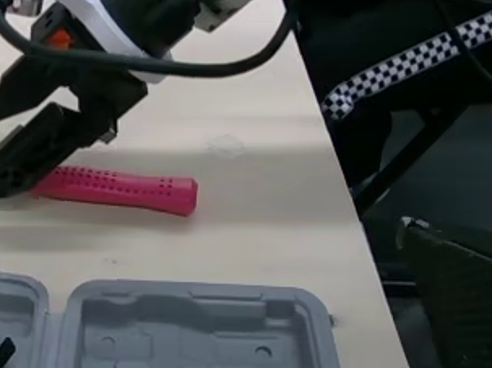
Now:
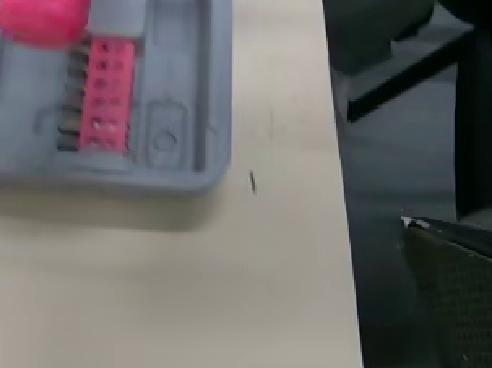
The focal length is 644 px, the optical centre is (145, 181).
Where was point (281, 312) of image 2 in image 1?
out of view
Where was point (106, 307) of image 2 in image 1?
out of view
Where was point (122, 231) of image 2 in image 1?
out of view
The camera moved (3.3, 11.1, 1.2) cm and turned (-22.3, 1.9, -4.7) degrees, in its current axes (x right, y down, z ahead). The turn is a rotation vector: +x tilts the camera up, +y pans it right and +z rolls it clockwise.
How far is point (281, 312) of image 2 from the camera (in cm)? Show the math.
Same point in image 1: out of view, so can't triangulate
Depth ~ 20.8 cm
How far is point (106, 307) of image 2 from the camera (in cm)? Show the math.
Same point in image 1: out of view, so can't triangulate
Depth ~ 20.8 cm
